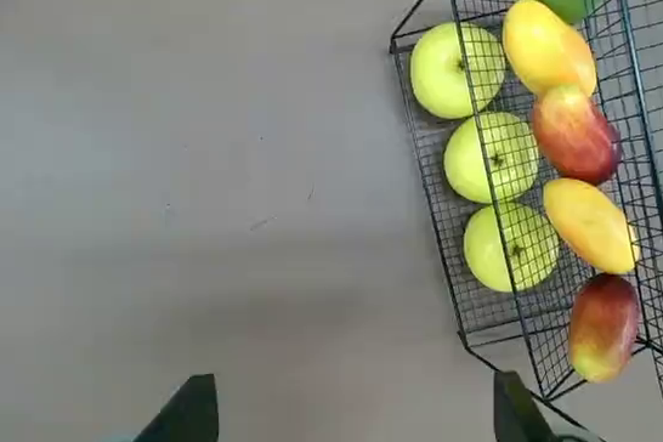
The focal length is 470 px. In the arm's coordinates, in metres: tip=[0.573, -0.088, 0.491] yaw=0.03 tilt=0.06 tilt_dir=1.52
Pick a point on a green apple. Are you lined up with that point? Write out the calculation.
Green apple: pixel (438, 80)
Spot straight below the gripper: (378, 231)
Gap right in the image ≈ 0.071 m
Gap up in the image ≈ 0.180 m
Image right, in the arm's axes = (cos(yaw), sin(yaw)) = (cos(0.03), sin(0.03)) = (1.000, 0.030)
Image up, in the arm's axes = (-sin(yaw), cos(yaw)) = (-0.030, 1.000)
Move = gap right · image right + gap up · image up = 0.071 · (1.000, 0.030) + 0.180 · (-0.030, 1.000) = (0.066, 0.182) m
New position = tip + move = (0.573, -0.088) + (0.066, 0.182) = (0.639, 0.094) m
Length of the move = √(0.066² + 0.182²) = 0.194 m
Lined up (within 0.02 m)? 0.194 ≥ 0.02, so no
